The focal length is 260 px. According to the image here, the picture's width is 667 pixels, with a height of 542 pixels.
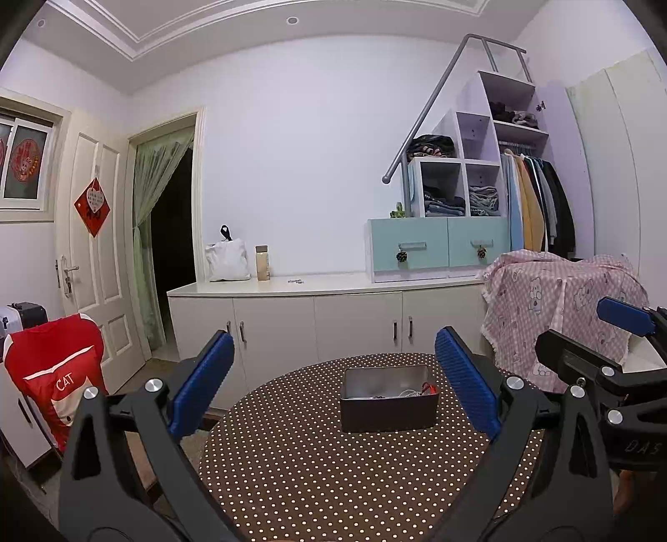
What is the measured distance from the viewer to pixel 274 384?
46.2cm

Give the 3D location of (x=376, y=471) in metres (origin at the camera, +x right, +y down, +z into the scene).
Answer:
(0.051, 0.261, 0.233)

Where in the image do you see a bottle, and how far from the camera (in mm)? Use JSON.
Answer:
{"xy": [262, 263], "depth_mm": 1400}

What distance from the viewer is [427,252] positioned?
1.126 m

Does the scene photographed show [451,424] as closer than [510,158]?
Yes

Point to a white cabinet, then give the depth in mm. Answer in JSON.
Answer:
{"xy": [317, 317], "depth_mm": 1069}

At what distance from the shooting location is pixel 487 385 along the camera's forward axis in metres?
0.068

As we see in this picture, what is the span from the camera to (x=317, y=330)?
1.072 m

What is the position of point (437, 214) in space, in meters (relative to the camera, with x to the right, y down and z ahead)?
(0.473, -0.205, 1.129)

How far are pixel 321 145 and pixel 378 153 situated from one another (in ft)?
1.147

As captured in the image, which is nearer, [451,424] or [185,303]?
[451,424]

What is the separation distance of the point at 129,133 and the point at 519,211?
2.885 metres

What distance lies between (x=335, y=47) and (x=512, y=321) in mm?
2012

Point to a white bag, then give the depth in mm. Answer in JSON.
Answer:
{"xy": [227, 261], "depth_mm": 1409}

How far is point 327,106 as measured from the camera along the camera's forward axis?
1.448 m

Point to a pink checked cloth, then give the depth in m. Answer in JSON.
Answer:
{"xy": [555, 309], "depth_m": 0.612}

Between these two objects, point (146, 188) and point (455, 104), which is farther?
point (146, 188)

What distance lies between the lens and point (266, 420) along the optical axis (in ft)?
1.133

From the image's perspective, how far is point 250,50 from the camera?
1.441 metres

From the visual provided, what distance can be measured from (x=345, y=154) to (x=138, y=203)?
1766 mm

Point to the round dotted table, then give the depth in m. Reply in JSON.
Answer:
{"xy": [334, 467], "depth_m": 0.247}

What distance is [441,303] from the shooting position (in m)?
1.042

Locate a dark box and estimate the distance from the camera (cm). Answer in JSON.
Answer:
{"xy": [390, 398], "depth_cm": 30.4}
